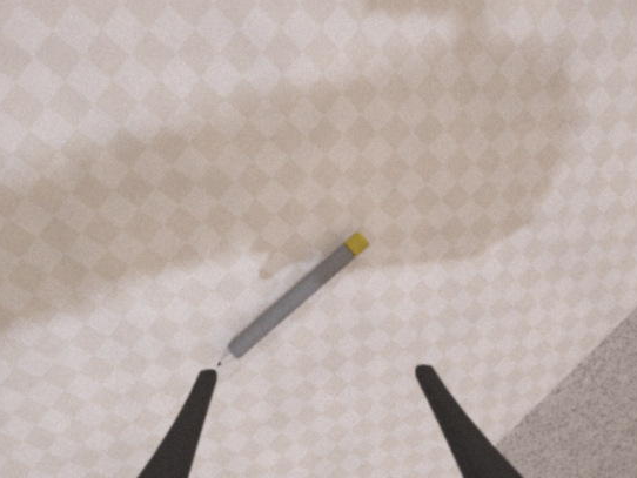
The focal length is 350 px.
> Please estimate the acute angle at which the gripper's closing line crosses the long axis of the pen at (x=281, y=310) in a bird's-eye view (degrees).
40
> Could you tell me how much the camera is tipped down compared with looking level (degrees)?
71
